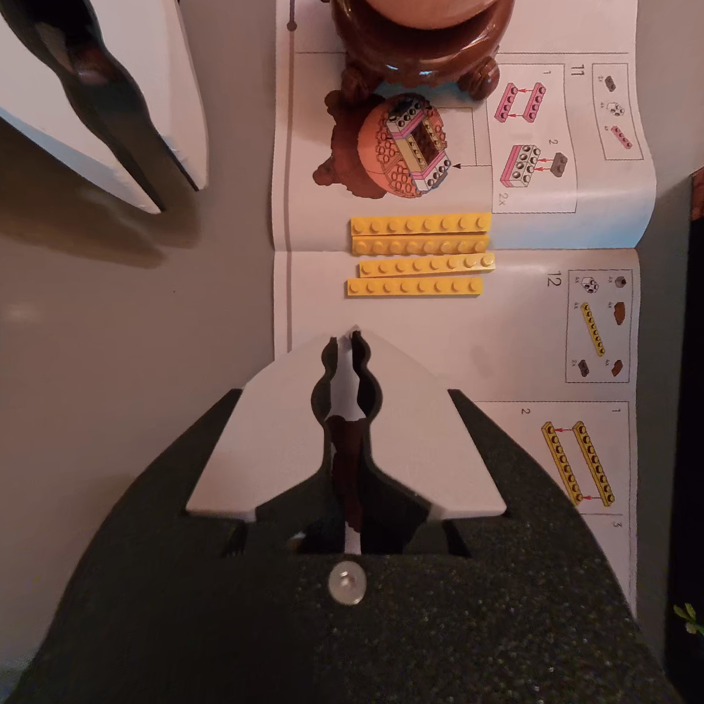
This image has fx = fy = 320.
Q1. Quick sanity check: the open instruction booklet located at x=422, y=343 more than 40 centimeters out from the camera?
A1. Nope

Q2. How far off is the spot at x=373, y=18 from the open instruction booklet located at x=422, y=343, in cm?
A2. 13.7

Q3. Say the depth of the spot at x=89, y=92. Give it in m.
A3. 0.163

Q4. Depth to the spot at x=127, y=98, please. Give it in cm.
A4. 16.3

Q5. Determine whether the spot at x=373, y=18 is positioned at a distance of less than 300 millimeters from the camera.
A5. Yep

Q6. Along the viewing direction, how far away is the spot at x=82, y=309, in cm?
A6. 15.9

